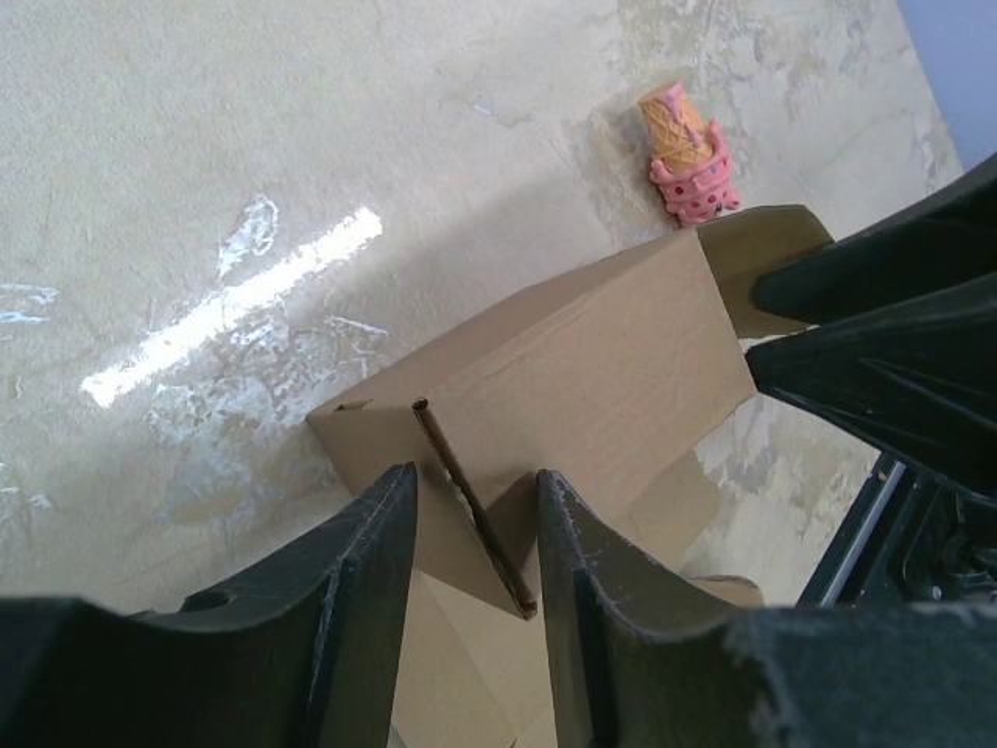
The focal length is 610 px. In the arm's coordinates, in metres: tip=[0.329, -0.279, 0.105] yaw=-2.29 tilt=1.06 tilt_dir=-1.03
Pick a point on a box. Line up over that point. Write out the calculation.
Box: pixel (594, 377)
Where the gripper would land: (475, 479)
Gap right in the image ≈ 0.032 m
Gap up in the image ≈ 0.027 m
Image right, in the arm's axes = (cos(yaw), sin(yaw)) = (cos(-2.29), sin(-2.29)) = (-0.659, -0.752)
Image up, in the arm's axes = (-sin(yaw), cos(yaw)) = (0.752, -0.659)
Move = gap right * image right + gap up * image up = 0.032 * (-0.659, -0.752) + 0.027 * (0.752, -0.659) = (-0.001, -0.042) m
Target = tip + move = (0.329, -0.279) + (-0.001, -0.042) = (0.328, -0.321) m
Distance to move = sqrt((-0.001)^2 + (-0.042)^2) = 0.042 m
Lined up before moving (within 0.02 m)? 0.042 >= 0.02, so no
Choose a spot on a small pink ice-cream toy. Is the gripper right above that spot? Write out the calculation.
Small pink ice-cream toy: pixel (697, 194)
Where the gripper would land: (475, 479)
Gap right in the image ≈ 0.154 m
Gap up in the image ≈ 0.136 m
Image right, in the arm's axes = (cos(yaw), sin(yaw)) = (cos(-2.29), sin(-2.29)) = (-0.659, -0.752)
Image up, in the arm's axes = (-sin(yaw), cos(yaw)) = (0.752, -0.659)
Move = gap right * image right + gap up * image up = 0.154 * (-0.659, -0.752) + 0.136 * (0.752, -0.659) = (0.001, -0.205) m
Target = tip + move = (0.329, -0.279) + (0.001, -0.205) = (0.330, -0.484) m
Distance to move = sqrt(0.001^2 + (-0.205)^2) = 0.205 m
Lined up (within 0.02 m)? 0.205 >= 0.02, so no
